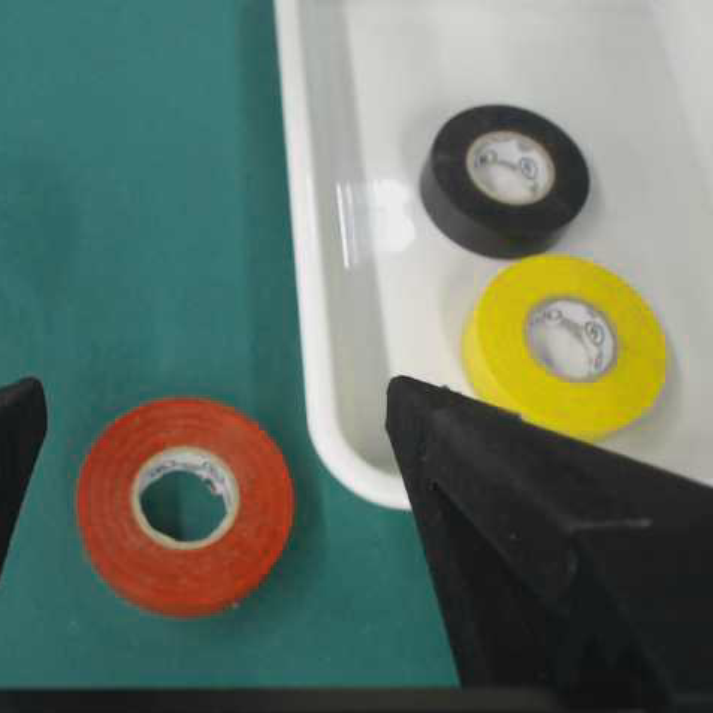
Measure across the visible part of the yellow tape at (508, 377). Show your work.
True size: about 7.4 cm
Edge pixels: (478, 302), (660, 390)
Apparent size = sqrt((660 - 478)^2 + (390 - 302)^2) = 202 px
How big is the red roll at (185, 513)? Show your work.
True size: about 7.5 cm
Edge pixels: (185, 399), (185, 616)
Apparent size = 616 - 399 = 217 px
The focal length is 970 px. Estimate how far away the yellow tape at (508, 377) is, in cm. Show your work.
Distance = focal length * true size / apparent size = 970 * 7.4 / 202 = 35.5 cm
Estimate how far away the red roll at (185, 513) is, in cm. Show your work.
Distance = focal length * true size / apparent size = 970 * 7.5 / 217 = 33.5 cm
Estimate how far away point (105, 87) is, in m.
0.42
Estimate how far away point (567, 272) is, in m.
0.38
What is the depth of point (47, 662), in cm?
31.5
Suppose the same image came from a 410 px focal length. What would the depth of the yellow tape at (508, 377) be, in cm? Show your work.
Distance = focal length * true size / apparent size = 410 * 7.4 / 202 = 15.0 cm
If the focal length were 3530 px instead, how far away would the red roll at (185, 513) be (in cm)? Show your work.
Distance = focal length * true size / apparent size = 3530 * 7.5 / 217 = 122.0 cm
